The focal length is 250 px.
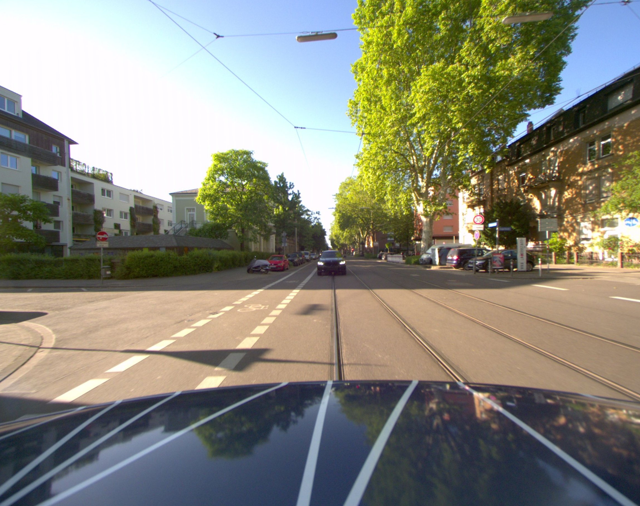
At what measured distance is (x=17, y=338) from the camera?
5796 millimetres

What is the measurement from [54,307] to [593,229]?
3494cm

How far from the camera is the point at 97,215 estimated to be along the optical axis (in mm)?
35978

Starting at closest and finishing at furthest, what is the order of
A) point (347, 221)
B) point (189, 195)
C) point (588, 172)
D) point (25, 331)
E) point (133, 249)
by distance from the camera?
1. point (25, 331)
2. point (133, 249)
3. point (588, 172)
4. point (189, 195)
5. point (347, 221)

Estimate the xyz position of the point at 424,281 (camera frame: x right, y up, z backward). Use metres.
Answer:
(5.66, -1.51, -13.27)

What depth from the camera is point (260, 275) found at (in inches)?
749

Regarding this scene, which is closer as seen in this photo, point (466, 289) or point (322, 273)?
point (466, 289)

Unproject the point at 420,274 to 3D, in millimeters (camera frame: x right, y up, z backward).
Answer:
(7116, -1507, -17466)

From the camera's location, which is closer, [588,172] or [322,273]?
[322,273]

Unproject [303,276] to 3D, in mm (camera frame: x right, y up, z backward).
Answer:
(-1113, -1659, -18329)

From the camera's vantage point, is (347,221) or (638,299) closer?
(638,299)

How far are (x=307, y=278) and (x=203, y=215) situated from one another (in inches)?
1008

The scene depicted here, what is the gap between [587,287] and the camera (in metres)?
9.82

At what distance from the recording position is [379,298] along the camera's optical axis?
881 cm

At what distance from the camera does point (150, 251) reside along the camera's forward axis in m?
18.4

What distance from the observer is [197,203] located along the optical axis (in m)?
35.6

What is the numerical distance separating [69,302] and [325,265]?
1191 centimetres

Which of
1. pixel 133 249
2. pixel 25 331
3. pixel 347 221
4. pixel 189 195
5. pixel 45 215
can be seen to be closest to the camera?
pixel 25 331

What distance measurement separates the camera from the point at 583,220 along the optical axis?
21.5 metres

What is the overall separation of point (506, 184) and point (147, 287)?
3903 centimetres

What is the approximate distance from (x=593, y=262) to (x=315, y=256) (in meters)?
48.1

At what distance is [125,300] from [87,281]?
1022 cm

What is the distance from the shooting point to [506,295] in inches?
342
